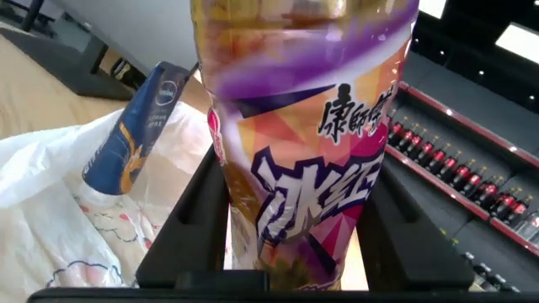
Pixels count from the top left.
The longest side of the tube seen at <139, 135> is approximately 17 cm.
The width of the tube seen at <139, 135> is 5 cm.
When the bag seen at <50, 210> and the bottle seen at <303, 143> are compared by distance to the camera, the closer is the bottle.
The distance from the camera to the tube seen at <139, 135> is 31 cm.
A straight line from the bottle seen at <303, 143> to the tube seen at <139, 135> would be 28 cm long.
